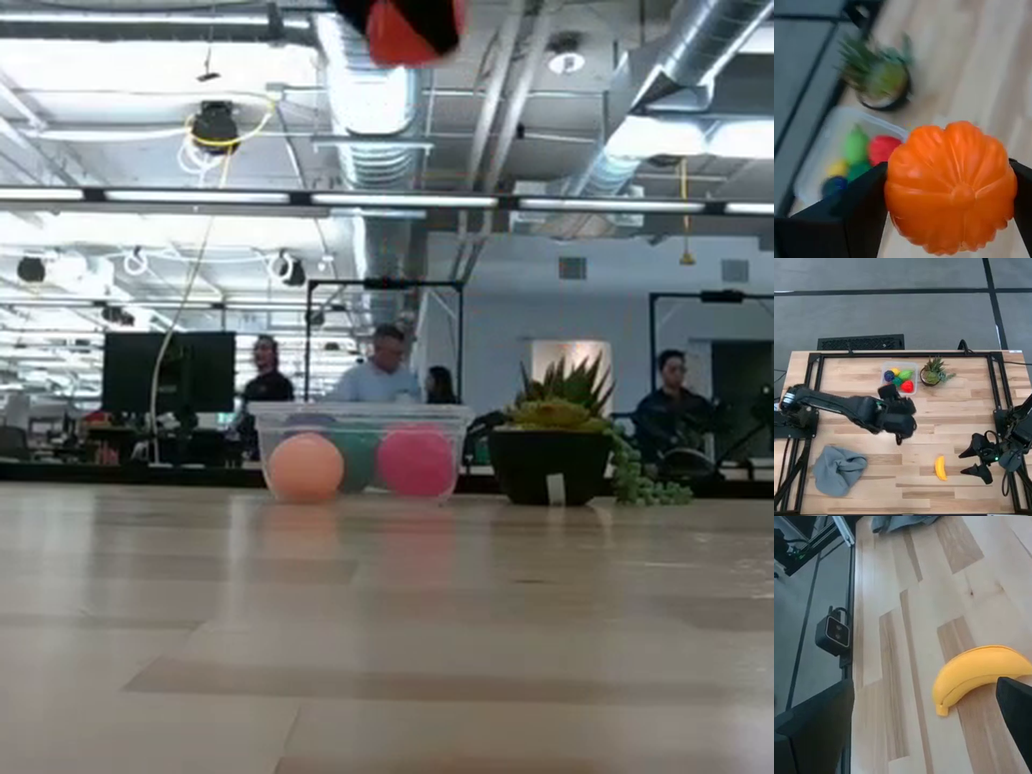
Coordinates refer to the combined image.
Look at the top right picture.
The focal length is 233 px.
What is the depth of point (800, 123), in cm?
186.7
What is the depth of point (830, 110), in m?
0.49
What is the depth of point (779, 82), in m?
2.17
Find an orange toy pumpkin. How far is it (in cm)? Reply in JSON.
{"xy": [950, 187], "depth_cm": 7.7}
